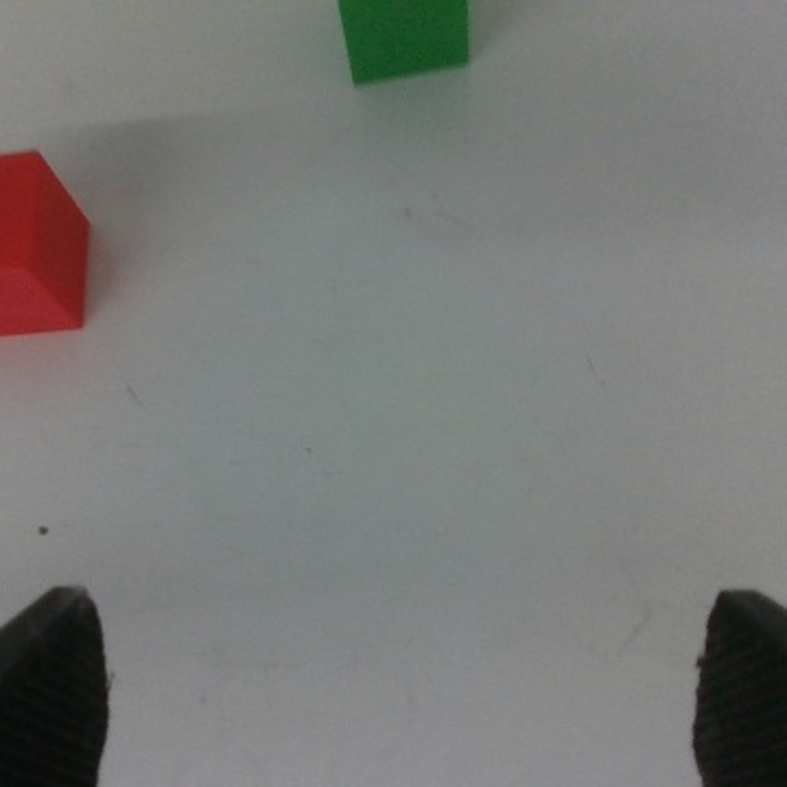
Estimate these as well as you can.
To bring the fingertips to the green cube near column 401, row 47, the gripper must move 0.5 inches to the right, 2.7 inches up and 13.0 inches forward.
